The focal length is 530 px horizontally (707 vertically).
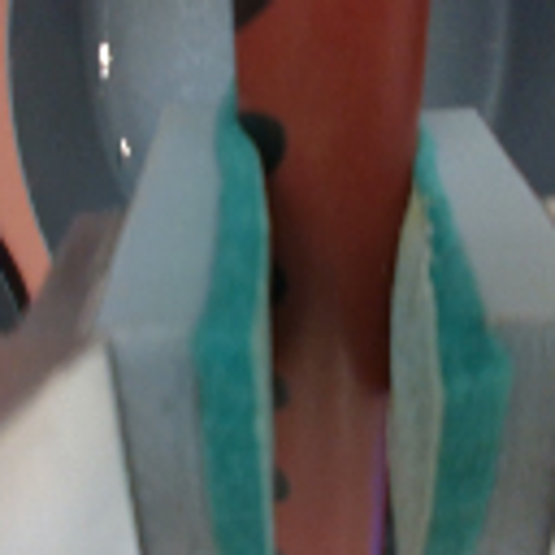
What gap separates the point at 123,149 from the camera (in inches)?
6.44

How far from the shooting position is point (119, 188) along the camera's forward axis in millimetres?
163

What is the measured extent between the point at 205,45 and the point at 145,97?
0.072ft

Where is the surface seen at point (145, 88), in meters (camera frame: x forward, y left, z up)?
(0.161, 0.040, 0.044)

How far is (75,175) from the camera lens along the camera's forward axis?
154mm

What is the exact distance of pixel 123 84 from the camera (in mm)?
161

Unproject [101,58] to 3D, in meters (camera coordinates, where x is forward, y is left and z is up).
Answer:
(0.158, 0.052, 0.050)

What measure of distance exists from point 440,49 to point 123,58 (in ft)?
0.313

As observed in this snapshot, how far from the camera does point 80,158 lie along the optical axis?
0.155 metres

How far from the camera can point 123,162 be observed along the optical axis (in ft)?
0.538

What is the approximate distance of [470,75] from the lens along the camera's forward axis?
163 millimetres

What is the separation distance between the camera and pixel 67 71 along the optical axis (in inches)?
6.06

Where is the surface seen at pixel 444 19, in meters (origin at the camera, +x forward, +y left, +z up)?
(0.160, -0.050, 0.059)

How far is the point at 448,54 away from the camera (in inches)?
6.38
